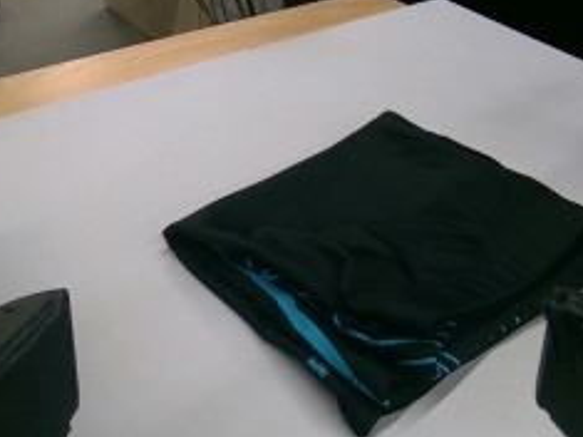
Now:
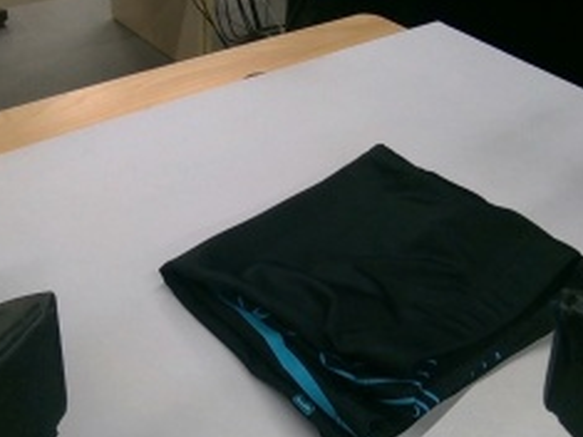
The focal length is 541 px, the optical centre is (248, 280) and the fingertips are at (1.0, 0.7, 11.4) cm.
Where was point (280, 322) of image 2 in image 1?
[291, 283]
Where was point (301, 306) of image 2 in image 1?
[313, 266]
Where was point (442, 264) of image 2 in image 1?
[458, 227]
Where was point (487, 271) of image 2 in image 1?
[504, 234]
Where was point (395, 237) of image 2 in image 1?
[409, 200]
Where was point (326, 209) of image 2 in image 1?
[336, 173]
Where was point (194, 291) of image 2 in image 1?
[199, 253]
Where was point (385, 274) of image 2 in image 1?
[399, 236]
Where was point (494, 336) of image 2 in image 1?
[514, 298]
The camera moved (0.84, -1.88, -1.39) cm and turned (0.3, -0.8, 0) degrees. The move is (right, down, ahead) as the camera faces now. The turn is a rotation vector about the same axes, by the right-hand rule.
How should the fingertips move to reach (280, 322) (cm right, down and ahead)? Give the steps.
In image 1: (291, 283)
Lens distortion: small
With the camera's turn undone = (291, 283) rotated by (-0.3, 0.8, 0) degrees = (299, 286)
Parallax in y = 286 - 322 = -36 px
Pixels from centre = 286 - 280 = 6 px
Depth = (focal length × move down - pixels from centre × move ahead) / parallax = (541 × (-1.88) - 6 × (-1.39)) / (-36) = (-1017.08 - (-8.34)) / (-36) = -1008.74 / (-36) = 28.0 cm
Right of the camera = (x - centre x) × depth / focal length = (280 - 248) × 28.0 / 541 = 1.7 cm
Down from the camera = (y - centre y) × depth / focal length = (322 - 280) × 28.0 / 541 = 2.2 cm
Offset = (right, down, depth) - fingertips = (1.7, 2.2, 28.0) - (1.0, 0.7, 11.4) = (0.7, 1.5, 16.6) cm
Is that point where the fingertips would close? no
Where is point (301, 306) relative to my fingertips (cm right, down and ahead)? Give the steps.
In image 1: (313, 266)
Lens distortion: small
With the camera's turn undone = (313, 266) rotated by (-0.3, 0.8, 0) degrees = (321, 269)
Parallax in y = 269 - 306 = -37 px
Pixels from centre = 269 - 280 = -11 px
Depth = (focal length × move down - pixels from centre × move ahead) / parallax = (541 × (-1.88) - (-11) × (-1.39)) / (-37) = (-1017.08 - 15.29) / (-37) = -1032.37 / (-37) = 27.9 cm
Right of the camera = (x - centre x) × depth / focal length = (301 - 248) × 27.9 / 541 = 2.7 cm
Down from the camera = (y - centre y) × depth / focal length = (306 - 280) × 27.9 / 541 = 1.3 cm
Offset = (right, down, depth) - fingertips = (2.7, 1.3, 27.9) - (1.0, 0.7, 11.4) = (1.7, 0.6, 16.5) cm
Is that point where the fingertips would close? no
